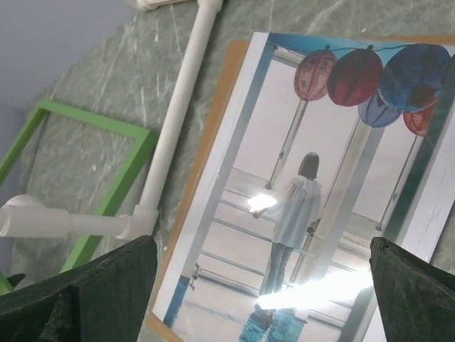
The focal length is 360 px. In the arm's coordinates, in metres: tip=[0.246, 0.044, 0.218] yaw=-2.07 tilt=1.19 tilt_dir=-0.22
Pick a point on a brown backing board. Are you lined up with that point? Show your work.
Brown backing board: at (238, 46)
Spot straight below the gripper: (407, 262)
Offset right in the image: about -0.192 m
Offset up in the image: about 0.288 m
Image right, in the arm's axes = (cos(yaw), sin(yaw)) = (cos(-2.07), sin(-2.07)) = (-0.479, -0.878)
Image up, in the arm's axes = (-sin(yaw), cos(yaw)) = (0.878, -0.479)
Move = offset right * image right + offset up * image up = -0.192 * (-0.479, -0.878) + 0.288 * (0.878, -0.479) = (0.345, 0.031) m
Goal = tip + move = (0.246, 0.044) + (0.345, 0.031) = (0.591, 0.075) m
Length of the move = sqrt(0.345^2 + 0.031^2) = 0.346 m
Lined up (within 0.02 m)? 0.346 >= 0.02, so no
